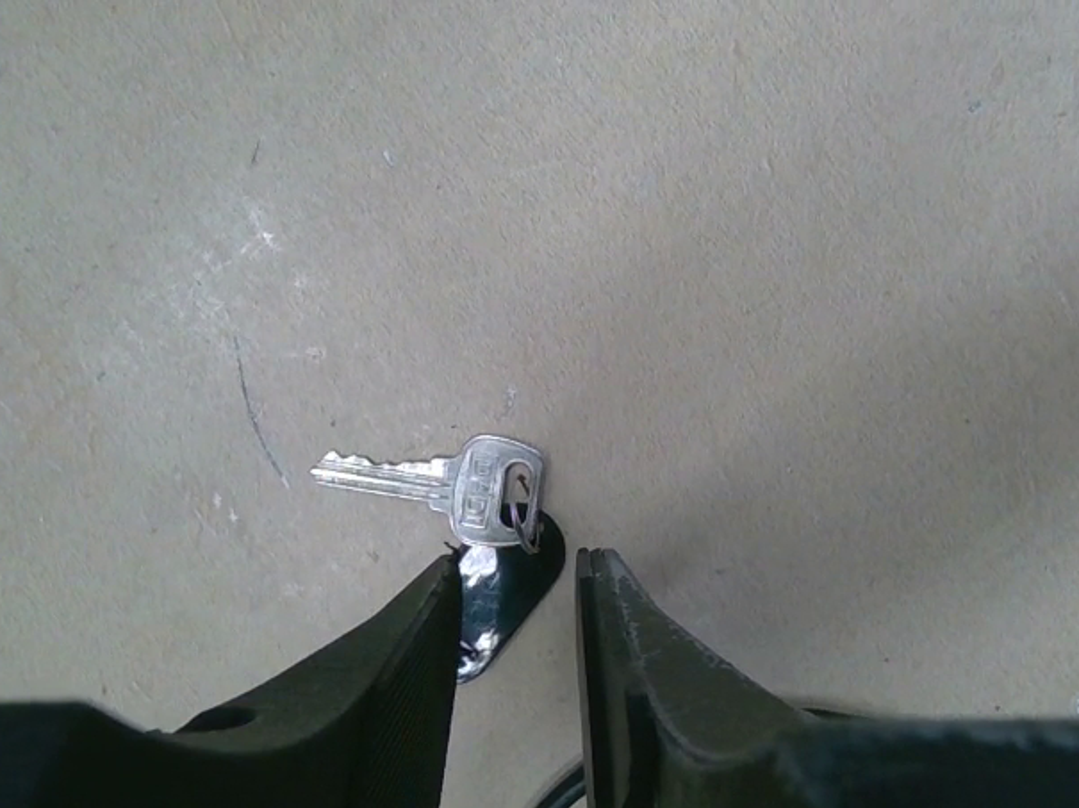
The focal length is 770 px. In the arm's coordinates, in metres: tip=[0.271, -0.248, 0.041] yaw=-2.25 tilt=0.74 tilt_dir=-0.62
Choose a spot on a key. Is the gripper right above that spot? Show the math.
Key: pixel (455, 482)
Spot straight below the gripper: (539, 530)
Error right in the picture ≈ -0.020 m
Error up in the picture ≈ 0.010 m
Picture right, in the arm's axes = (cos(yaw), sin(yaw)) = (cos(-2.25), sin(-2.25)) = (-0.628, -0.778)
Picture up, in the arm's axes = (-sin(yaw), cos(yaw)) = (0.778, -0.628)
Move = error right · picture right + error up · picture up = -0.020 · (-0.628, -0.778) + 0.010 · (0.778, -0.628) = (0.020, 0.009) m
New position = tip + move = (0.271, -0.248) + (0.020, 0.009) = (0.291, -0.239) m
Distance to move = √(0.020² + 0.009²) = 0.022 m
Lined up (within 0.02 m)? 0.022 ≥ 0.02, so no
